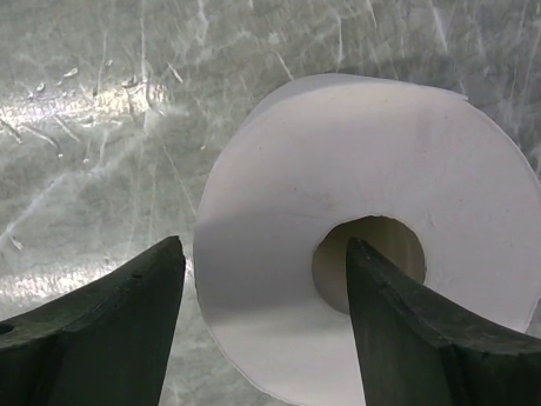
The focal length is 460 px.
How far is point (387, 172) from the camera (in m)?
0.130
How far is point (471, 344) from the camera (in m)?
0.066
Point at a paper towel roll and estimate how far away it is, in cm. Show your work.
Location: (336, 150)
Edges: (205, 317), (515, 146)
Size in pixels = √((515 − 205)² + (317 − 146)²) = 354 px
Real size ≈ 10.4 cm
Depth = focal length × real size / size in pixels = 460 × 10.4 / 354 = 13.5 cm
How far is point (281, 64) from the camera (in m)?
0.221
